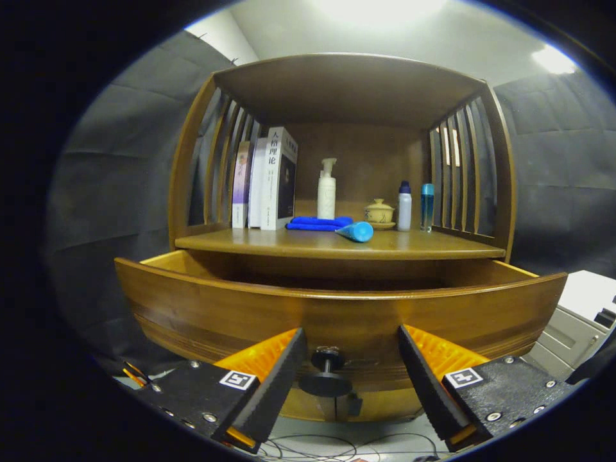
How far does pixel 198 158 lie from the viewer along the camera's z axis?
782 mm

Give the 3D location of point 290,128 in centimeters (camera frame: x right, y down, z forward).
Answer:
(-6.7, -35.8, 57.5)

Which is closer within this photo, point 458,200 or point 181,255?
point 181,255

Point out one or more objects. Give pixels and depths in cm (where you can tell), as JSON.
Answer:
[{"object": "blue tube", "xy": [357, 232], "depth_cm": 30.6}, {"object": "pump bottle", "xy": [326, 189], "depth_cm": 48.0}, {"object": "blue cloth", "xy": [318, 222], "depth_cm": 44.7}, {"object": "knob", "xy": [325, 373]}, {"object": "cabinet", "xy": [344, 83], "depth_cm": 33.0}, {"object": "lidded cup", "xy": [380, 213], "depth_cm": 45.1}]

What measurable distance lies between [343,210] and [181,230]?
420 mm

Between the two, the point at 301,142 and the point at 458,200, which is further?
the point at 301,142

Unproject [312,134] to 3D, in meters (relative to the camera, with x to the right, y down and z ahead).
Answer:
(-0.001, -0.330, 0.568)

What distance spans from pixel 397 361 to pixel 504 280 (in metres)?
0.195

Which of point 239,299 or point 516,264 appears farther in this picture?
point 516,264

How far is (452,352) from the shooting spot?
0.076 metres

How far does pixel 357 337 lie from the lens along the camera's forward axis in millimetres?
132

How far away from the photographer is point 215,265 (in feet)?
1.185

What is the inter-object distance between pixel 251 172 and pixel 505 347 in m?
0.550

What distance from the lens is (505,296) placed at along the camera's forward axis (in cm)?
10.7

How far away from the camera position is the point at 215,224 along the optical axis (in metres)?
0.412

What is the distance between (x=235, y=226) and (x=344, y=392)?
441 millimetres

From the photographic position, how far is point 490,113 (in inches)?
7.74

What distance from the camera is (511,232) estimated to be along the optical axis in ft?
0.647
